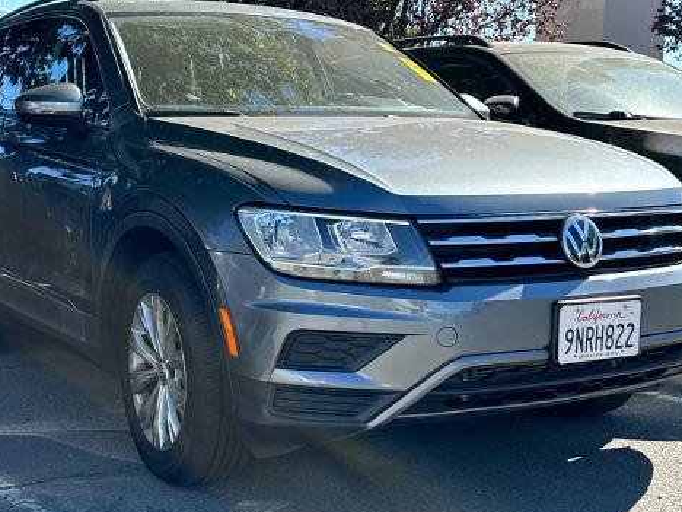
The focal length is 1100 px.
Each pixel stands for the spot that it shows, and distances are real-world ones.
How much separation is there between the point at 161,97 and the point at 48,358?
7.26 ft

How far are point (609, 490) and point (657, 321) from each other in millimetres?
672

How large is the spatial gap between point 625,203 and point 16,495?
235cm

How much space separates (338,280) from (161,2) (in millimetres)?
2221

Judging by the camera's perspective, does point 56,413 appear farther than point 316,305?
Yes

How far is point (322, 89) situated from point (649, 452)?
2021mm

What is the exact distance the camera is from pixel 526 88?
640 centimetres

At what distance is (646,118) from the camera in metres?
6.19

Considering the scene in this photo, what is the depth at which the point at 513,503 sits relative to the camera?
384 centimetres

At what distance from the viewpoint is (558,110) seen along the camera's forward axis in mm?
6173

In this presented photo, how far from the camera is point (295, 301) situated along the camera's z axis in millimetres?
3326

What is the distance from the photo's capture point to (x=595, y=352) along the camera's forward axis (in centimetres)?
356

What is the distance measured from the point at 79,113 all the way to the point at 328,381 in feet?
5.73

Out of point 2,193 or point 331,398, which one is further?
point 2,193

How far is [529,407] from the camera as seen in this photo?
11.7ft

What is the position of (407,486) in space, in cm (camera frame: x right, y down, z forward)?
(24, 83, 399)

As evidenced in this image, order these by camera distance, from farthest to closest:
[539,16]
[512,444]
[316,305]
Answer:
[539,16] → [512,444] → [316,305]

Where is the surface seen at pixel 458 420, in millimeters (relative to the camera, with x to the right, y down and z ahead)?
(372, 523, 3508)

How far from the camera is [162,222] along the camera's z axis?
3.78 meters

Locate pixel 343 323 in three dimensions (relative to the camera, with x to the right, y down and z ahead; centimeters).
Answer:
(1, 20, 331)

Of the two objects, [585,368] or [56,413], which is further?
[56,413]

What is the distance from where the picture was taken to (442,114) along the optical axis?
15.9 ft

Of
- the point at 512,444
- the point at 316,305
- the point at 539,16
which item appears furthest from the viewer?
the point at 539,16
